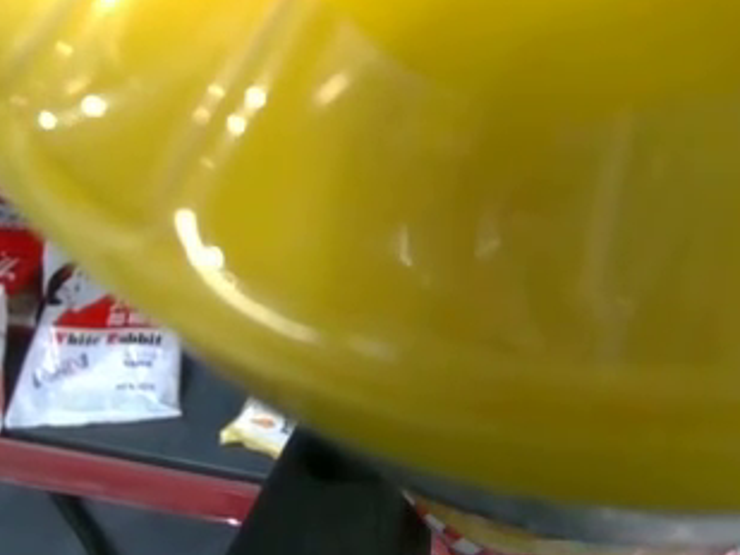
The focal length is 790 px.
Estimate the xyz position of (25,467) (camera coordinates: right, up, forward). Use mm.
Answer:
(-273, -154, 692)

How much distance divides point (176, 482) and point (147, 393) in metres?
0.07

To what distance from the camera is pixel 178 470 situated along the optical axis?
0.66 metres

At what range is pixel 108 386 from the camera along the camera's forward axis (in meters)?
0.67

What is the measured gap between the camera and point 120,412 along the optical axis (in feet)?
2.20

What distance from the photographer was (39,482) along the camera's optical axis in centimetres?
69.7

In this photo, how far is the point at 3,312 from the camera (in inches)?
27.48

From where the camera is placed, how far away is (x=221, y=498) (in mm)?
657

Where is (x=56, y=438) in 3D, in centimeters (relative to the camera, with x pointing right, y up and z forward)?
(-24.5, -13.0, 68.0)

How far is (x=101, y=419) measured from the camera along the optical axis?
2.214 feet

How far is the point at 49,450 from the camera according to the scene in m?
0.68
